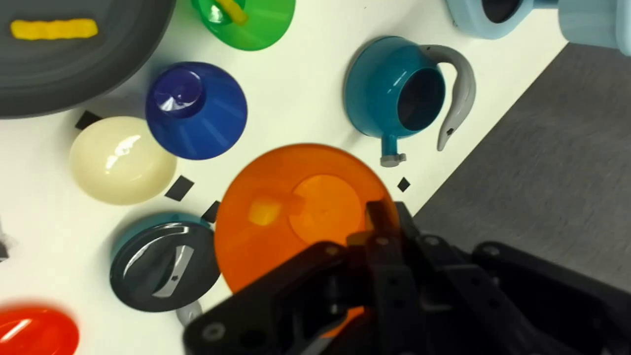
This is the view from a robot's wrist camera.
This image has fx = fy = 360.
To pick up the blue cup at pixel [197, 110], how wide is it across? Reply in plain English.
About 77 millimetres, judging by the image.
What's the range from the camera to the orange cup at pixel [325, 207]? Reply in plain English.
Roughly 180 millimetres.
